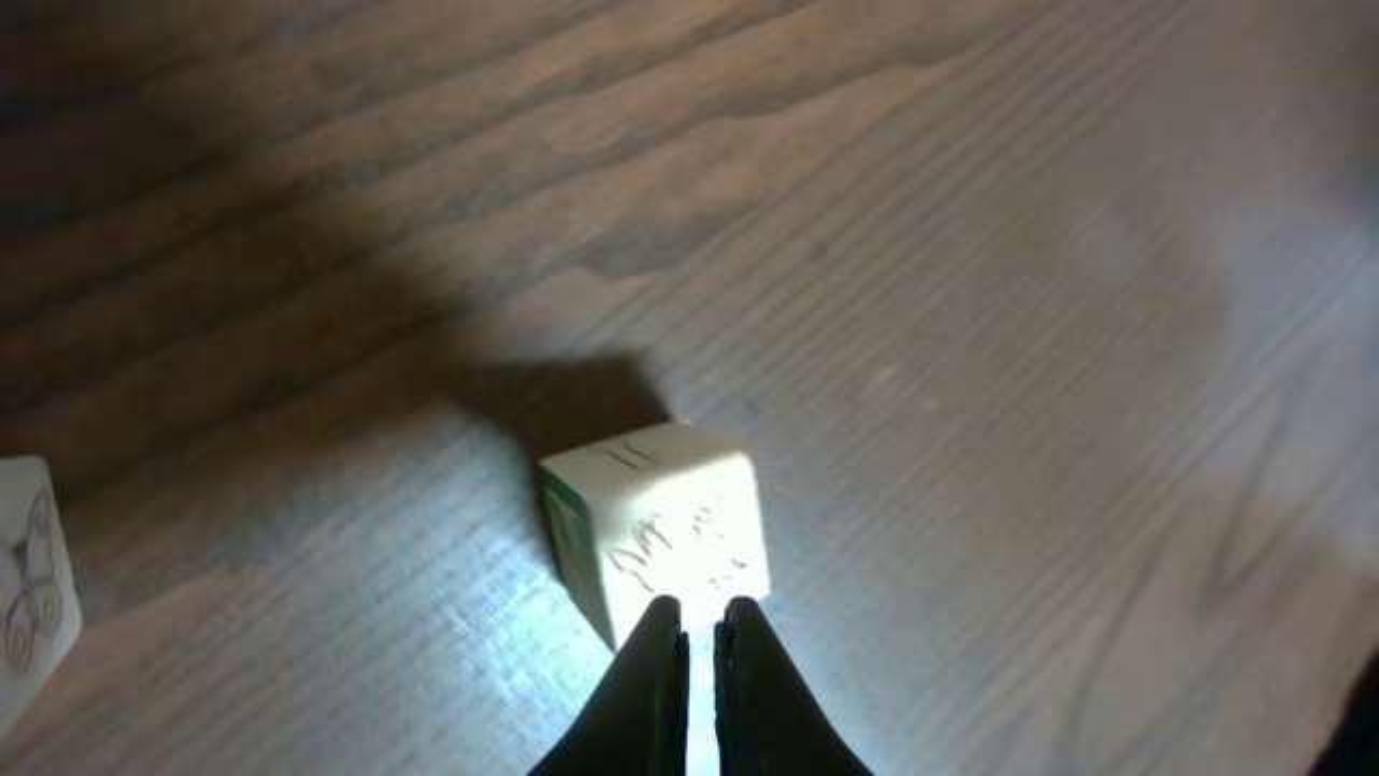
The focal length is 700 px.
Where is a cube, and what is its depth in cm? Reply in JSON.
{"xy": [653, 507], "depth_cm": 11.4}
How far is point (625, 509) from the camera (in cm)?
11.3
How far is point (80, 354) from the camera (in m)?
0.100
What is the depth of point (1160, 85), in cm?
20.8
